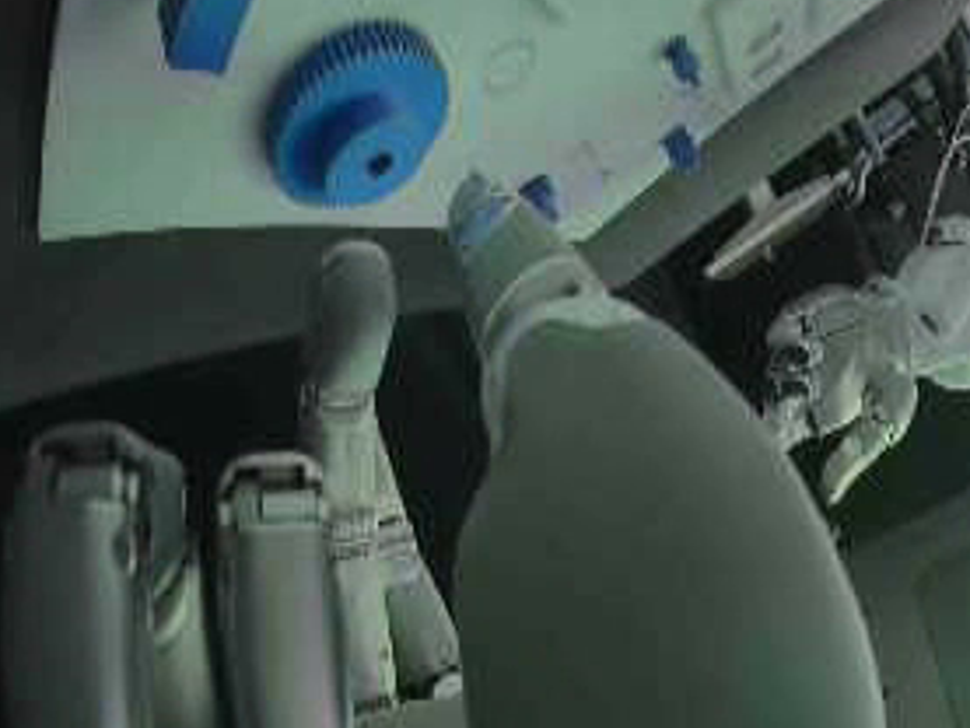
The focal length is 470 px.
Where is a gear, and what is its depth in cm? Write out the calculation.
Location: (362, 110)
Endpoints: (281, 189), (427, 43)
Apparent size = sqrt((427 - 281)**2 + (189 - 43)**2) = 206 px
True size ~ 5.8 cm
Depth = focal length * true size / apparent size = 470 * 5.8 / 206 = 13.2 cm
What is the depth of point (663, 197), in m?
0.434
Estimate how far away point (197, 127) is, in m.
0.113
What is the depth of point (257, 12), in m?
0.093
